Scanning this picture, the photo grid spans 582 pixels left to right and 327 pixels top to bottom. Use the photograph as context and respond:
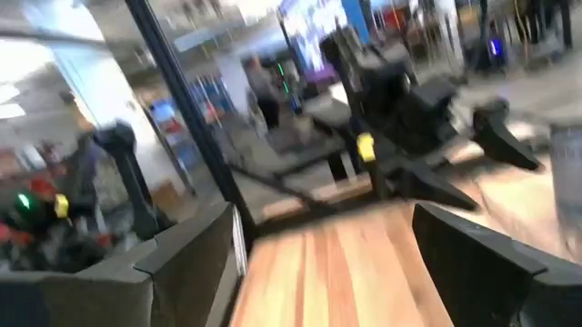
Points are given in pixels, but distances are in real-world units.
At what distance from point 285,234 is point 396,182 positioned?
19.04 inches

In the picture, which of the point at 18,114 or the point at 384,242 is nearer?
the point at 384,242

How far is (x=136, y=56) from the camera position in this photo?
3.891 meters

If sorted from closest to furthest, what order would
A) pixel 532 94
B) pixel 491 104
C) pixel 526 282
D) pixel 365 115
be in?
pixel 526 282
pixel 491 104
pixel 365 115
pixel 532 94

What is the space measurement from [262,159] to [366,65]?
94.9cm

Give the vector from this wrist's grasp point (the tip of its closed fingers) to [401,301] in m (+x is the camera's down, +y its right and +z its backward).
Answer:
(0.190, 0.152, -0.338)

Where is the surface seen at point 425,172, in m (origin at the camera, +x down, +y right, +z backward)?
(0.008, 0.142, -0.319)

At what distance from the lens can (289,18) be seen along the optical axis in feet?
4.596

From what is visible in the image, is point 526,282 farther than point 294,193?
No

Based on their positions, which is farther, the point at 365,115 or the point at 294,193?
the point at 294,193

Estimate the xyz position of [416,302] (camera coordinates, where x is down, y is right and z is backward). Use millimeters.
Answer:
(206, 182, -435)

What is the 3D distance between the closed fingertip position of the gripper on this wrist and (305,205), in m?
0.711

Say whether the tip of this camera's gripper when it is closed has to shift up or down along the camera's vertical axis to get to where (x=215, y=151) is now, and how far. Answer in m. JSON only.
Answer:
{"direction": "up", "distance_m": 0.051}

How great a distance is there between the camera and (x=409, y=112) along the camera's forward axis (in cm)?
35.0

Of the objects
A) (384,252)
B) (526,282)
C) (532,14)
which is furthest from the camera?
(532,14)

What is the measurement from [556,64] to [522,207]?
14.949 feet

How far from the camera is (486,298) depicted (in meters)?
0.071

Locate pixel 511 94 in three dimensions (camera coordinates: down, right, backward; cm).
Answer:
(-80.8, 249.0, -334.9)

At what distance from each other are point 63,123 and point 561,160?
474.2 centimetres

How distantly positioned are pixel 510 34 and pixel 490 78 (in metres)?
0.637

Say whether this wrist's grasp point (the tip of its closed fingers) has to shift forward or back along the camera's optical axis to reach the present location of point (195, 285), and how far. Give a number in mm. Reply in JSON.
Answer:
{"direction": "back", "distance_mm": 31}

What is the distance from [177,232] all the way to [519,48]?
17.938 feet

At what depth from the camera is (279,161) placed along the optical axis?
1.164 m

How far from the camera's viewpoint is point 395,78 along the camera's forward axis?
37.0cm

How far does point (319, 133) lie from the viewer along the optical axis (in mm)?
1227

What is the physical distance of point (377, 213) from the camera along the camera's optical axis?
2.296 ft

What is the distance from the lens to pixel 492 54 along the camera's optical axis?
422.8cm
